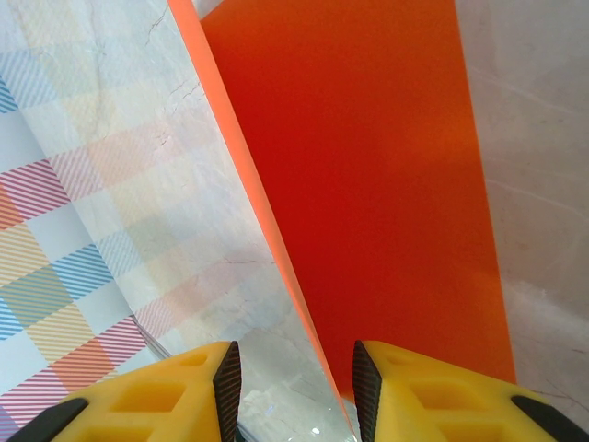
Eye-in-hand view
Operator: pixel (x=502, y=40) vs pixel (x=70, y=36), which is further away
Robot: pixel (x=70, y=36)
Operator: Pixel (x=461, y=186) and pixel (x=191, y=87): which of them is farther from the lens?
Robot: pixel (x=191, y=87)
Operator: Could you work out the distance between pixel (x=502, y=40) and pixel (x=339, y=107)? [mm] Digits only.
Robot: 42
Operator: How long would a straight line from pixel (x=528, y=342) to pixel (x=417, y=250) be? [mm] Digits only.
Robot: 37
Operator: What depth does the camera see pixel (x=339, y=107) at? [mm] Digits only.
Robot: 100
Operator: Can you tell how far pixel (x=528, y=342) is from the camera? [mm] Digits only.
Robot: 95
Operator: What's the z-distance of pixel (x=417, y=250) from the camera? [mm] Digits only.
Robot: 104
